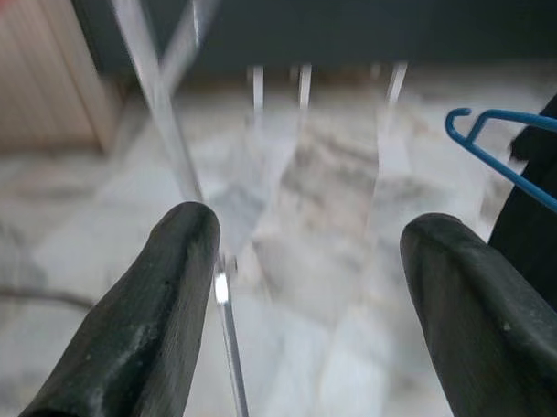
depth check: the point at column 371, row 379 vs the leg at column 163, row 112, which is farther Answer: the point at column 371, row 379
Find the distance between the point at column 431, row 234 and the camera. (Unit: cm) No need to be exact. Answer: 9 centimetres
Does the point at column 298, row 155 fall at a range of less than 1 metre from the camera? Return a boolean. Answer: false
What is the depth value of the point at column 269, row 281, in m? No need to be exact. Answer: 0.92 metres
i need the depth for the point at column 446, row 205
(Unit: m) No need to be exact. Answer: 1.12 metres
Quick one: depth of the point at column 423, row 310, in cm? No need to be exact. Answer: 9 centimetres
